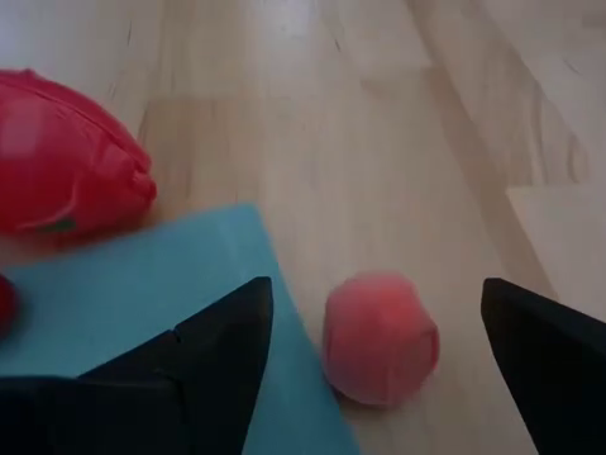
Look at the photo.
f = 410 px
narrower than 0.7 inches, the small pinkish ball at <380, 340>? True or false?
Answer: false
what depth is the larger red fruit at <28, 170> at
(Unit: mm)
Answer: 103 millimeters, roughly.
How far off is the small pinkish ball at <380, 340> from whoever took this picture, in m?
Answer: Close to 0.098 meters.
